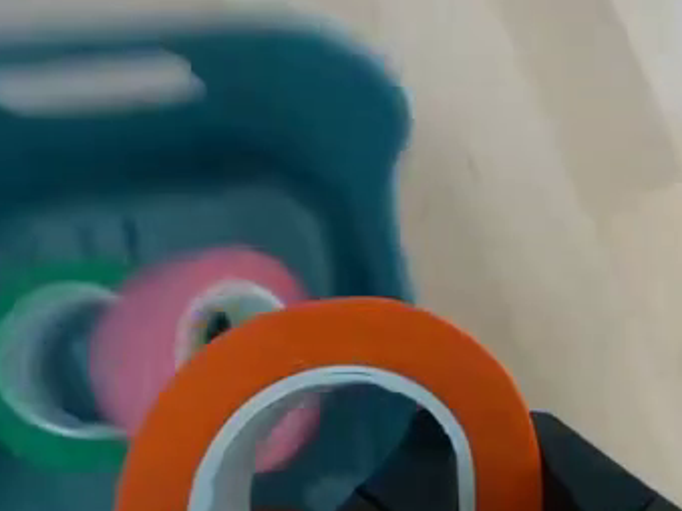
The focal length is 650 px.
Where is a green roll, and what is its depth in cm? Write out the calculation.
Pixel: (35, 413)
Edge pixels: (41, 463), (43, 268)
Span in pixels = sqrt((43 - 41)^2 + (463 - 268)^2) = 195 px
Real span: about 5.7 cm
Depth = focal length * real span / span in pixels = 650 * 5.7 / 195 = 19.0 cm
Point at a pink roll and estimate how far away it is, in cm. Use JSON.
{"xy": [204, 290], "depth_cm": 17.8}
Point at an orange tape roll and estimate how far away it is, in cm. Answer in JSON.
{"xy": [328, 343], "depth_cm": 9.1}
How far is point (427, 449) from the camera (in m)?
0.090
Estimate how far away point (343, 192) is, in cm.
21.2
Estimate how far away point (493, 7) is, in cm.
24.8
